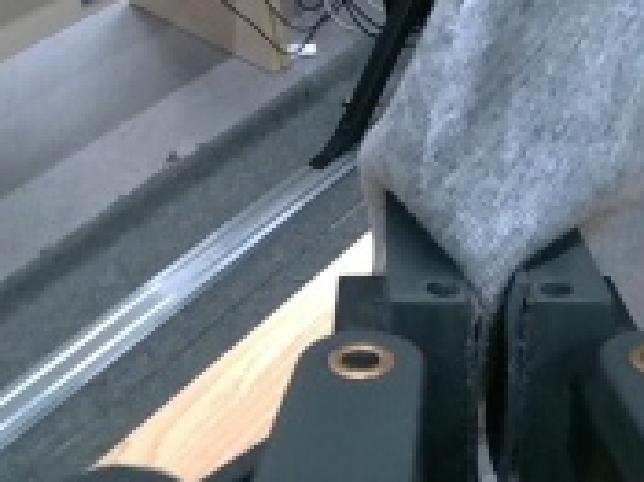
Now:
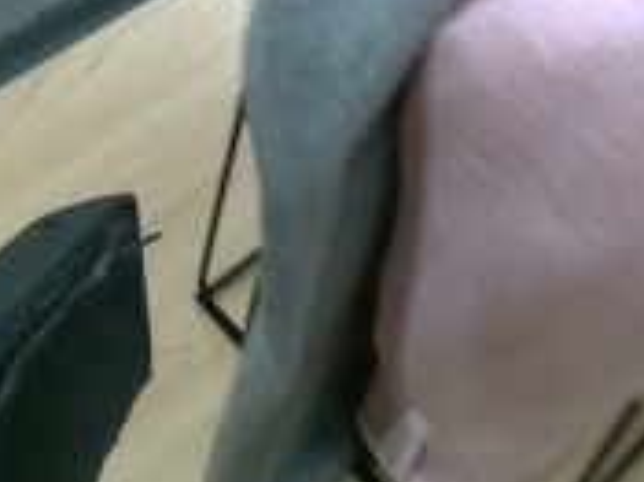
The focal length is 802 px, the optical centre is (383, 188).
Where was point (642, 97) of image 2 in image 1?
out of view
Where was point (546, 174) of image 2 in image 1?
out of view
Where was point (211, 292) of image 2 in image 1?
out of view
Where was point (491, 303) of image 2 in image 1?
out of view
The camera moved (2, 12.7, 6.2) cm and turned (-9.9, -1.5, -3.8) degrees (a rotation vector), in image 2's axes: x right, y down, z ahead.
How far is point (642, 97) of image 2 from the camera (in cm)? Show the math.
In image 1: out of view, so can't triangulate
Estimated depth ≈ 13.8 cm
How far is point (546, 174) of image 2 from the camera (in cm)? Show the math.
In image 1: out of view, so can't triangulate
Estimated depth ≈ 14.9 cm
